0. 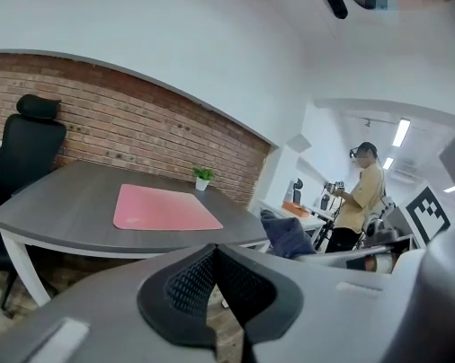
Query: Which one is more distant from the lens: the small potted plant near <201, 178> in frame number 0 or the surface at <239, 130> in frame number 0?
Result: The surface at <239, 130> in frame number 0
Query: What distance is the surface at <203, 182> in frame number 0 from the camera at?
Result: 103.8 centimeters
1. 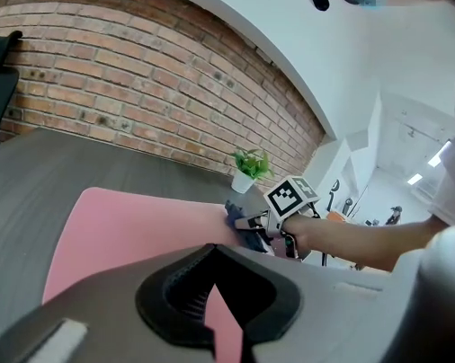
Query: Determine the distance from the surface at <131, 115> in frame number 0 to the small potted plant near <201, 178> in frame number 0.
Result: 71.3 centimeters
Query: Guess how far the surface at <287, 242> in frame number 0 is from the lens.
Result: 14.2 centimeters
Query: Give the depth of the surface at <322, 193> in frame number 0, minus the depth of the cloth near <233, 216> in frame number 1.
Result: 308.9 centimeters
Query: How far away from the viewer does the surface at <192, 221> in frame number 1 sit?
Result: 31.5 centimeters
